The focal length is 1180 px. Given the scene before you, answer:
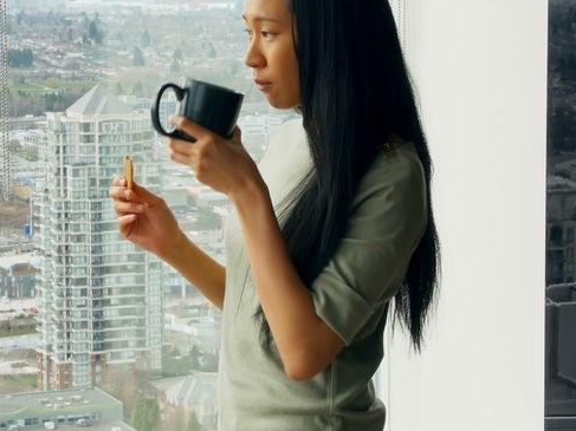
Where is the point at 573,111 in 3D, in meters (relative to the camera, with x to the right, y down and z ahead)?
(0.52, -0.19, 2.23)

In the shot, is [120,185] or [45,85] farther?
[45,85]

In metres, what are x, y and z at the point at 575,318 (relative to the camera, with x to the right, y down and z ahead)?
(0.52, 0.19, 2.24)

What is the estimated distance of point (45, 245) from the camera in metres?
2.32

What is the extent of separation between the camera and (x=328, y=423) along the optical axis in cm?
149

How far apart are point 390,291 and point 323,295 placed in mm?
104

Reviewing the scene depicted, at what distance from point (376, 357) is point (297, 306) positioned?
179 millimetres

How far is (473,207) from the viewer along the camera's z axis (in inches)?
101

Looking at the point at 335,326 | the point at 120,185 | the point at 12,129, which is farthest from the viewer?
the point at 12,129

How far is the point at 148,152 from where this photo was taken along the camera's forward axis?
2.44 meters

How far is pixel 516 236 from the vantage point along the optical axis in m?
2.44

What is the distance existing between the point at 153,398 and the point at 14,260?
448 mm

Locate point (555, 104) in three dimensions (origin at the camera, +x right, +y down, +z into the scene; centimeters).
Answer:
(49, -21, 226)

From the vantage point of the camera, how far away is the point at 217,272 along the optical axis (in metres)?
1.78

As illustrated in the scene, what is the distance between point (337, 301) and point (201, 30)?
1223mm

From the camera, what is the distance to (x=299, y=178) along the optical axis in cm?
162

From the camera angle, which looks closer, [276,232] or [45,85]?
[276,232]

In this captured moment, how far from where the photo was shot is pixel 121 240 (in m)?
2.42

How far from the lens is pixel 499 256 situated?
2.49m

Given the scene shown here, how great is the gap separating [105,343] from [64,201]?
31 centimetres

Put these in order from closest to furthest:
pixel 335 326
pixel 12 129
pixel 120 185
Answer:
pixel 335 326 < pixel 120 185 < pixel 12 129

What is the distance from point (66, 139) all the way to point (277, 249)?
0.96m
